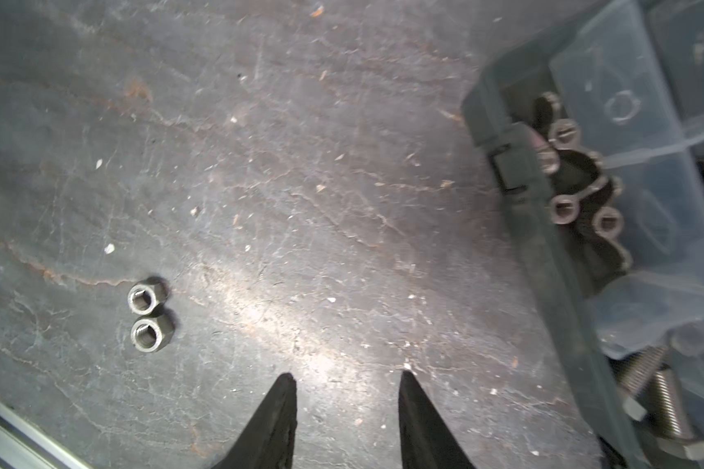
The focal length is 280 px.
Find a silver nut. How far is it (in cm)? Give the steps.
Pixel: (152, 330)
Endpoints: (150, 317), (154, 351)
Size in pixels = √((154 - 150)² + (351 - 317)²) = 34 px
Real size ≈ 2.4 cm
Distance from the camera = focal length × real size / size in pixels = 280 × 2.4 / 34 = 19.8 cm
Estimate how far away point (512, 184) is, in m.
0.155
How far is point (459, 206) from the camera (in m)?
0.193
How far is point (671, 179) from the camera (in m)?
0.137
